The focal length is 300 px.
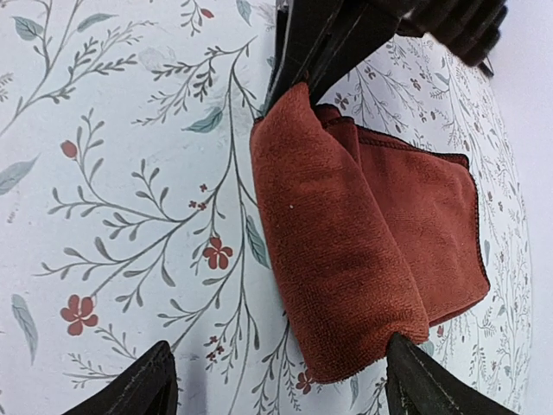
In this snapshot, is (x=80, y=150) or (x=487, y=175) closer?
(x=80, y=150)

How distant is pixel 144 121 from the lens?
13.9 cm

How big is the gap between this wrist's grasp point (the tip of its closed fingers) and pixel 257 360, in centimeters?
5.2

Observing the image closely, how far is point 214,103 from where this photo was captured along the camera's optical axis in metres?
0.161

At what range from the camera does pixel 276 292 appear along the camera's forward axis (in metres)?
0.151

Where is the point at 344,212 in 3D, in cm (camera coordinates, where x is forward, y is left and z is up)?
(11.7, -2.7, -0.3)

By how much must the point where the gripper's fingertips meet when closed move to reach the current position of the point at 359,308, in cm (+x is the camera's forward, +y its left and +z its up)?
(1.2, -3.0, 1.3)

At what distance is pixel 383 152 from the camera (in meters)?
0.203

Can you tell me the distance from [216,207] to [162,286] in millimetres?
48

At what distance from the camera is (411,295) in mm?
107

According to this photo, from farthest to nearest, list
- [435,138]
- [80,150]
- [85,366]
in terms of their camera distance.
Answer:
[435,138] → [80,150] → [85,366]

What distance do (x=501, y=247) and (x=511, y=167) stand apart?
0.629 feet

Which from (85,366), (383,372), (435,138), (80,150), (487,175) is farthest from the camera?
(487,175)

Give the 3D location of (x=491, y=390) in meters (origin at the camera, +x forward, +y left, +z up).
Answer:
(0.240, -0.256, -0.222)

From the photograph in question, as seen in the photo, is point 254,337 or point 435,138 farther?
point 435,138

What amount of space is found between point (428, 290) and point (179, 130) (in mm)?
193

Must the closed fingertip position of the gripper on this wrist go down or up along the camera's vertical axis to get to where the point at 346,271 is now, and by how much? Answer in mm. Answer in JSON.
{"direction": "up", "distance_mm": 27}

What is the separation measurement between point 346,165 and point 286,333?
0.303 ft

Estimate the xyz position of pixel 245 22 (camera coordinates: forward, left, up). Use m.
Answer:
(0.189, 0.024, 0.136)

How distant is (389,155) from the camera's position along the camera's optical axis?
0.670ft

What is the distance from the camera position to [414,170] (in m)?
0.209

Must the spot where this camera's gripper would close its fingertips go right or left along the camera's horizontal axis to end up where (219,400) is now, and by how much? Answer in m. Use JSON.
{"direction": "left", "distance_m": 0.030}

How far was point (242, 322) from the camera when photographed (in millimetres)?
139

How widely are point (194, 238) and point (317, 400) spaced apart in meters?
0.117

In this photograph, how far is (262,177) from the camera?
135mm

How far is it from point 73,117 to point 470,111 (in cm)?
45.6

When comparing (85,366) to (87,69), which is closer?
(85,366)
